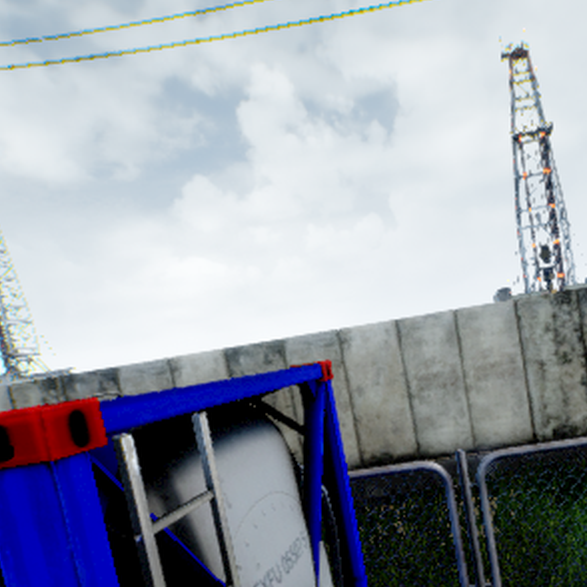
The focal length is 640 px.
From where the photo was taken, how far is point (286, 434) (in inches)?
531

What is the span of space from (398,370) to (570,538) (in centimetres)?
572

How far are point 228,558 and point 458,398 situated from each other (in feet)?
36.1

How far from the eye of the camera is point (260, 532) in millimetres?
2811

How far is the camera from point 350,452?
43.0ft

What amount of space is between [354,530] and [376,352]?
9033 millimetres

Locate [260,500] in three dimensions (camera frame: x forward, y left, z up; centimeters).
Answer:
(297, 16, -98)

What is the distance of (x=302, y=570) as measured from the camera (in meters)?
3.05

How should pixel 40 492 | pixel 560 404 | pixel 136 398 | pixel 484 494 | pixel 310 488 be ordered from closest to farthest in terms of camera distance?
pixel 40 492, pixel 136 398, pixel 310 488, pixel 484 494, pixel 560 404

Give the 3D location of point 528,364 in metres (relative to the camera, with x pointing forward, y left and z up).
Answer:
(12.22, -4.69, -1.41)

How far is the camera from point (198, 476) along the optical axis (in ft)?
8.58

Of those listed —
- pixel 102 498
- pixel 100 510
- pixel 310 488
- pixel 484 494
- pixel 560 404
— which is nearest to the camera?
pixel 100 510

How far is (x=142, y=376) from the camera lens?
1443 cm

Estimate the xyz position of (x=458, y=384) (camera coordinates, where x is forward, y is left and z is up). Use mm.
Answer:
(12579, -3343, -1859)

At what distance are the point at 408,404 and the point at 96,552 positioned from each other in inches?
460

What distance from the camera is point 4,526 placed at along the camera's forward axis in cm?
160

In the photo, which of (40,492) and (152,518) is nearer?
(40,492)

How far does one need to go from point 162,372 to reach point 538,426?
7980mm

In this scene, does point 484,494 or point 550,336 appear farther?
point 550,336

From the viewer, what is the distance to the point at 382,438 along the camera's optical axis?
42.4ft

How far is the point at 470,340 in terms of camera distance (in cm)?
1258

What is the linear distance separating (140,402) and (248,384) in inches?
36.2

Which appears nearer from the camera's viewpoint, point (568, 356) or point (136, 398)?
point (136, 398)
